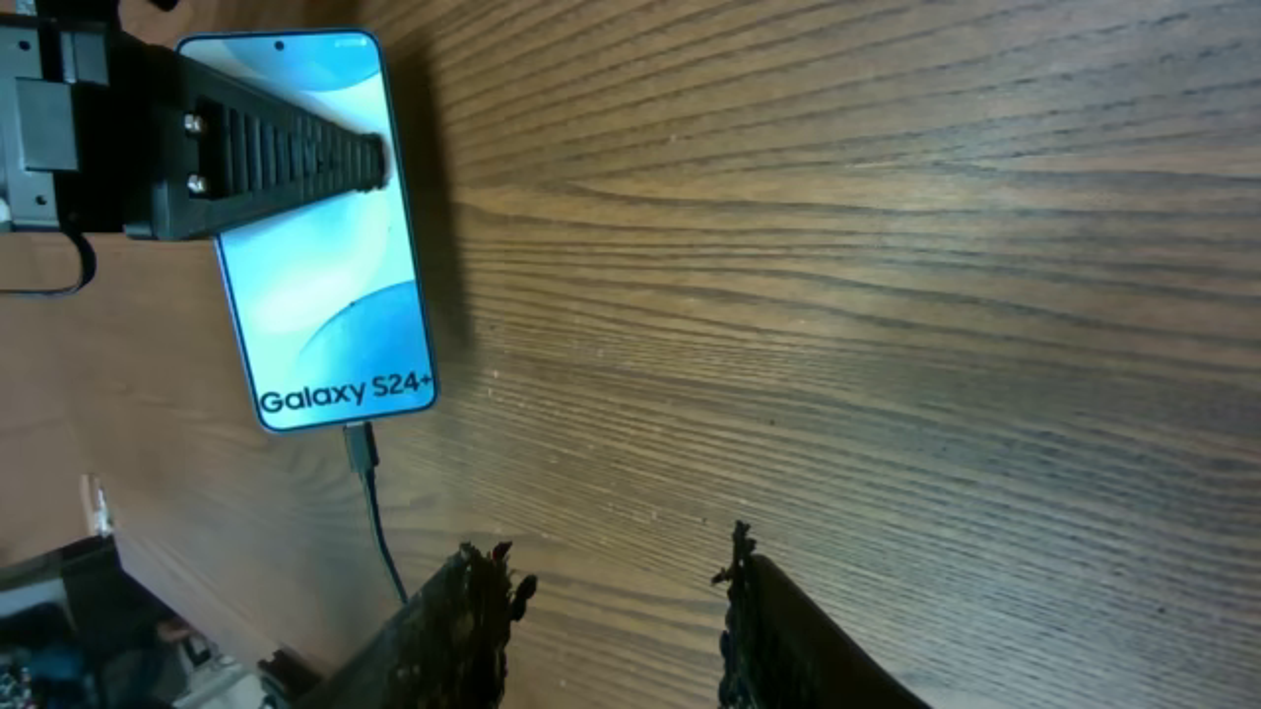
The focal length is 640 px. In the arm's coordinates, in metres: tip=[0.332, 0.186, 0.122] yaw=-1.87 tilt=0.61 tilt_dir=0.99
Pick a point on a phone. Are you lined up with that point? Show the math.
Phone: pixel (322, 282)
Going straight down, the gripper lands at: (861, 370)
Gap right in the image: about -0.200 m
Gap up in the image: about 0.016 m
Image right, in the arm's axes = (cos(yaw), sin(yaw)) = (cos(-1.87), sin(-1.87)) = (-0.295, -0.956)
Image up, in the arm's axes = (-sin(yaw), cos(yaw)) = (0.956, -0.295)
Move = gap right * image right + gap up * image up = -0.200 * (-0.295, -0.956) + 0.016 * (0.956, -0.295) = (0.074, 0.186) m
Target = tip + move = (0.332, 0.186) + (0.074, 0.186) = (0.406, 0.372) m
Distance to move = sqrt(0.074^2 + 0.186^2) = 0.200 m
Lined up (within 0.02 m)? 0.200 >= 0.02, so no
